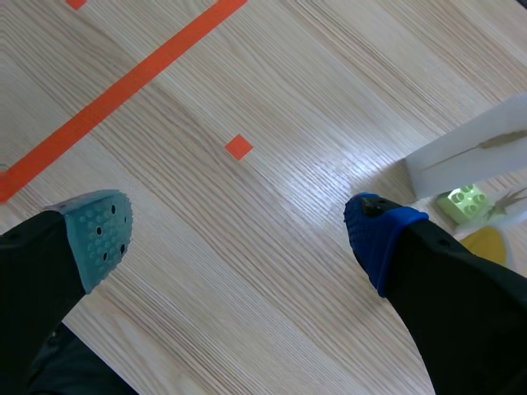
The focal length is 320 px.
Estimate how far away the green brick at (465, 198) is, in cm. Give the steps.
Actual size ≈ 3.7 cm
Edge pixels: (447, 214), (477, 188)
Apparent size = √((477 - 447)² + (214 - 188)²) = 40 px
Depth = focal length × actual size / apparent size = 320 × 3.7 / 40 = 29.6 cm
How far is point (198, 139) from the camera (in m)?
0.31
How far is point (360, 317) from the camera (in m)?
0.30
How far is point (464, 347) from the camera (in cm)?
7.0
